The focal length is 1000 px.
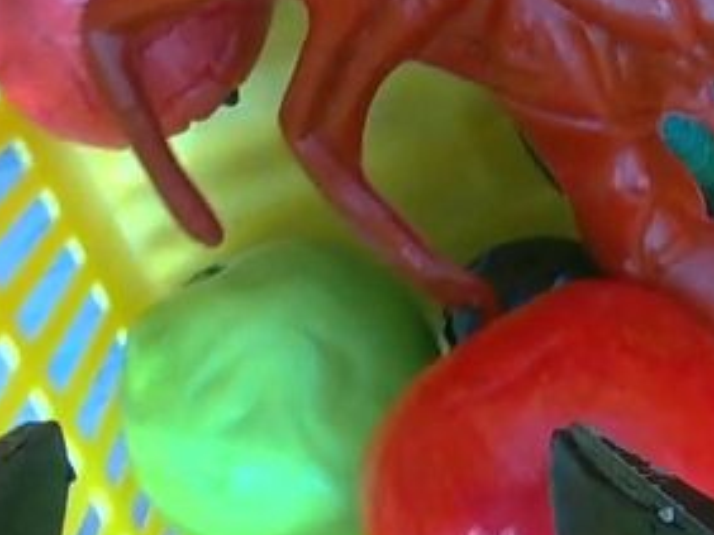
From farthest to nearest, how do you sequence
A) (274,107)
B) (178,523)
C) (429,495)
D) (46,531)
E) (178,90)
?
1. (274,107)
2. (178,523)
3. (178,90)
4. (429,495)
5. (46,531)

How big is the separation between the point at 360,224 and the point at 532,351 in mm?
43

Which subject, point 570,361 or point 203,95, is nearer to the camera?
point 570,361

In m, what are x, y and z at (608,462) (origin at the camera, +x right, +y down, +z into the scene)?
(0.031, 0.024, 0.123)

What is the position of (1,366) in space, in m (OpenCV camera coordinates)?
(-0.074, 0.021, 0.204)

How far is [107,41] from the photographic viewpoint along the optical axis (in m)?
0.172

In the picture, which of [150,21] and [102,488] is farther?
[102,488]

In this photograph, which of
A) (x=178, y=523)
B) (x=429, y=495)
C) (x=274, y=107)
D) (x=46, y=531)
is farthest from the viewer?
(x=274, y=107)

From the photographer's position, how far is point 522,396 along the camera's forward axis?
0.169 metres

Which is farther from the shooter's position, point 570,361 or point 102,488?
point 102,488

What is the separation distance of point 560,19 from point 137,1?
0.224 ft

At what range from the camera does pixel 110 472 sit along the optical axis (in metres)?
0.230

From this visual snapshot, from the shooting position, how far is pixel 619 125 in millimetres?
176

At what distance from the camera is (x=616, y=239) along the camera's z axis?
7.71 inches

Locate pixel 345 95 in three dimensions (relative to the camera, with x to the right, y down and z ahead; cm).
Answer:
(-0.2, -3.0, 17.6)

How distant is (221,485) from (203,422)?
14 millimetres

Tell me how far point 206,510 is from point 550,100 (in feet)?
0.370

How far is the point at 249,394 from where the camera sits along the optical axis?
21.0 cm

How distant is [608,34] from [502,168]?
0.099 meters

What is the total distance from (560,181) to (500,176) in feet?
0.228

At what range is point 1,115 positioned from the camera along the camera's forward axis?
23.4 centimetres

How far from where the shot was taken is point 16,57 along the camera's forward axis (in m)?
0.190

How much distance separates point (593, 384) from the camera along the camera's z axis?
16.9 cm
